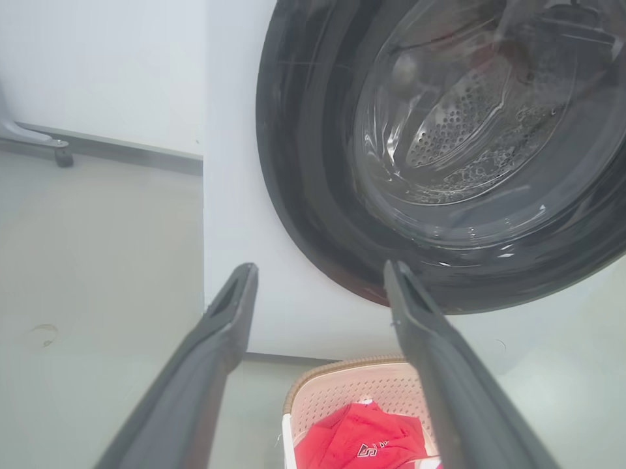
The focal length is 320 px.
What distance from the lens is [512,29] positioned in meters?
0.296

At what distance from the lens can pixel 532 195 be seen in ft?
1.199

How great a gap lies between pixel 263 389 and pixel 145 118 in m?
0.912

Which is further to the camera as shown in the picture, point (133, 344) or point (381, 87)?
point (133, 344)

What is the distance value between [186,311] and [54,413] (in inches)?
9.98

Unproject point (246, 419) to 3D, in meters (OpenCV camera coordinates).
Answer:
(-0.105, 0.292, 0.492)

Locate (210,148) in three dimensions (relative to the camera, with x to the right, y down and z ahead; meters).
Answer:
(-0.109, -0.092, 0.355)

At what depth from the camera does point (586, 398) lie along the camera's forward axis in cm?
63.0

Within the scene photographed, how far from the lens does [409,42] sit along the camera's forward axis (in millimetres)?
300

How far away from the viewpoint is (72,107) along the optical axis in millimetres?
1019

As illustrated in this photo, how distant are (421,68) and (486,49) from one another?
0.065 m

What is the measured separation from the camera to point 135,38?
901 mm

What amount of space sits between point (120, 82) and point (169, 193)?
0.350m

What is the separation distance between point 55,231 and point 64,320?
296mm

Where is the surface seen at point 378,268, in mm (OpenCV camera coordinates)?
(83, 43, 395)

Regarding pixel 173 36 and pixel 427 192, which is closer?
pixel 427 192

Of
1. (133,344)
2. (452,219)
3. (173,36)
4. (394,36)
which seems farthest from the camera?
(173,36)

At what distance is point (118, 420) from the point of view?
17.71 inches

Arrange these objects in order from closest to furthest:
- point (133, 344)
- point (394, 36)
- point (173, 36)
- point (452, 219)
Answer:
1. point (394, 36)
2. point (452, 219)
3. point (133, 344)
4. point (173, 36)

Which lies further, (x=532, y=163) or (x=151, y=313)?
(x=151, y=313)

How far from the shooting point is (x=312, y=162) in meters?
0.340

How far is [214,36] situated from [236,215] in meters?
0.187

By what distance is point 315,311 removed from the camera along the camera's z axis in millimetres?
491
